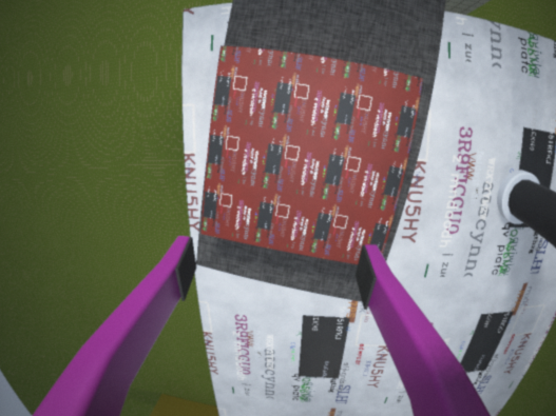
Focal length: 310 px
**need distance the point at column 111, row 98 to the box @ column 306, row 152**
It comes to 144.4 cm.

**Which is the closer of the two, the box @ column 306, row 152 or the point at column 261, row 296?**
It looks like the box @ column 306, row 152 is nearer.

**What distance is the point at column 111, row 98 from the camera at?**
It's 137.4 cm away.

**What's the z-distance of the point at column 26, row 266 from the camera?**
189.3 cm from the camera.

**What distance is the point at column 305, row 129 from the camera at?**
Around 36.2 cm.

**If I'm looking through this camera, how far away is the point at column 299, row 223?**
The point at column 299, row 223 sits about 40.1 cm away.

